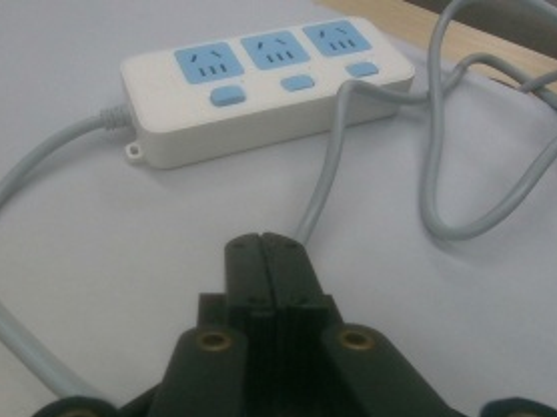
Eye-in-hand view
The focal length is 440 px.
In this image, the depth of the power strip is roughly 24.4 cm.
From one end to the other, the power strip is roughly 16.7 cm.
